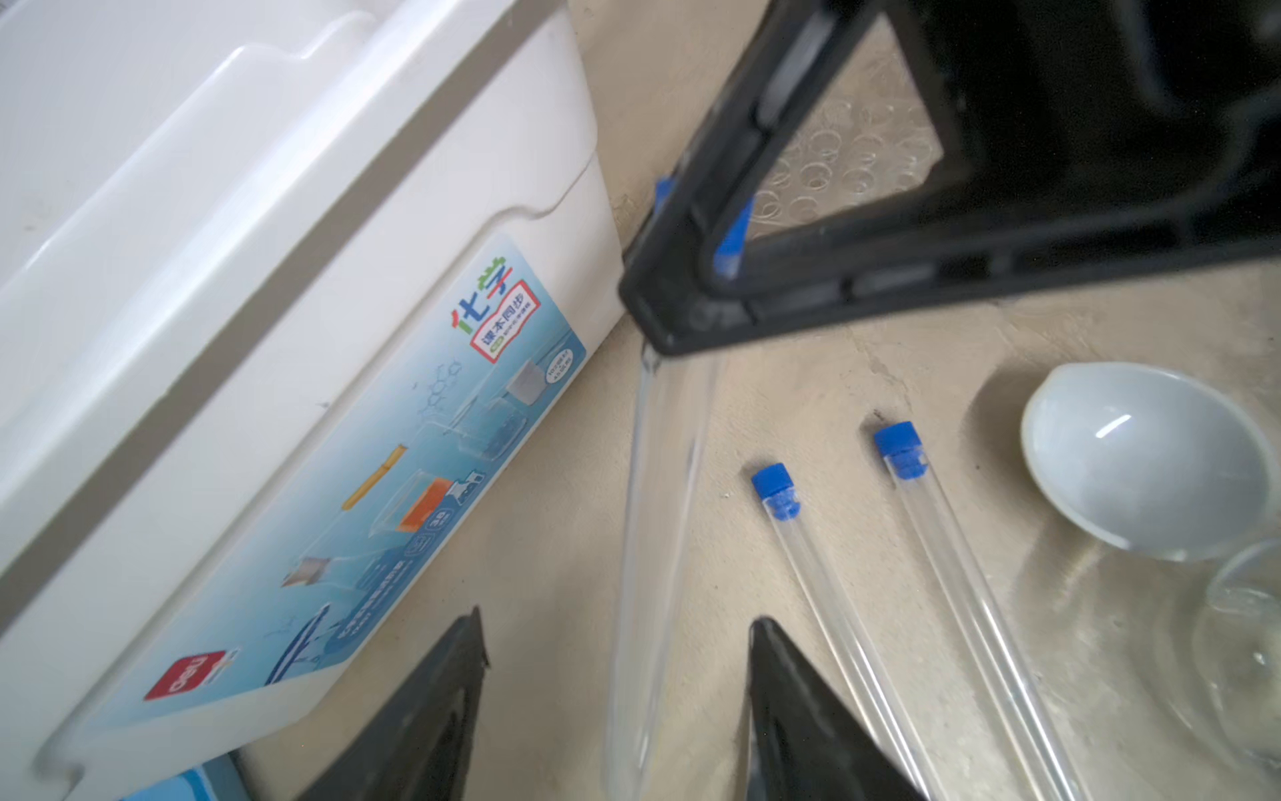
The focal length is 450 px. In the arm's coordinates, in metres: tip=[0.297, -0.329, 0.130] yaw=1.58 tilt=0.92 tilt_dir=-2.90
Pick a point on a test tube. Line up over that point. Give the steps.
Test tube: at (1029, 727)
Where the gripper would land: (688, 622)
Offset right in the image ~ 0.116 m
Offset up in the image ~ -0.030 m
Image right, in the arm's axes = (cos(yaw), sin(yaw)) = (cos(1.58), sin(1.58)) = (-0.009, 1.000)
Image up, in the arm's axes = (-sin(yaw), cos(yaw)) = (-1.000, -0.009)
Move = offset right * image right + offset up * image up = 0.116 * (-0.009, 1.000) + (-0.030) * (-1.000, -0.009) = (0.029, 0.116) m
New position = tip + move = (0.297, -0.329) + (0.029, 0.116) = (0.326, -0.213) m
Distance to move = sqrt(0.029**2 + 0.116**2) = 0.120 m
Lined up to begin with (within 0.02 m)? 0.120 >= 0.02, so no
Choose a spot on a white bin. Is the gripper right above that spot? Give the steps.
White bin: at (207, 535)
Where the gripper would land: (688, 622)
Offset right in the image ~ -0.108 m
Offset up in the image ~ 0.023 m
Image right, in the arm's axes = (cos(yaw), sin(yaw)) = (cos(1.58), sin(1.58)) = (-0.009, 1.000)
Image up, in the arm's axes = (-sin(yaw), cos(yaw)) = (-1.000, -0.009)
Move = offset right * image right + offset up * image up = -0.108 * (-0.009, 1.000) + 0.023 * (-1.000, -0.009) = (-0.022, -0.108) m
New position = tip + move = (0.297, -0.329) + (-0.022, -0.108) = (0.275, -0.437) m
Distance to move = sqrt((-0.022)**2 + (-0.108)**2) = 0.110 m
Lined up (within 0.02 m)? 0.110 >= 0.02, so no
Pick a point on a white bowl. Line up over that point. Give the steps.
White bowl: at (1123, 454)
Where the gripper would land: (688, 622)
Offset right in the image ~ 0.165 m
Offset up in the image ~ 0.052 m
Image right, in the arm's axes = (cos(yaw), sin(yaw)) = (cos(1.58), sin(1.58)) = (-0.009, 1.000)
Image up, in the arm's axes = (-sin(yaw), cos(yaw)) = (-1.000, -0.009)
Move = offset right * image right + offset up * image up = 0.165 * (-0.009, 1.000) + 0.052 * (-1.000, -0.009) = (-0.053, 0.165) m
New position = tip + move = (0.297, -0.329) + (-0.053, 0.165) = (0.244, -0.164) m
Distance to move = sqrt((-0.053)**2 + 0.165**2) = 0.173 m
Lined up to begin with (within 0.02 m)? 0.173 >= 0.02, so no
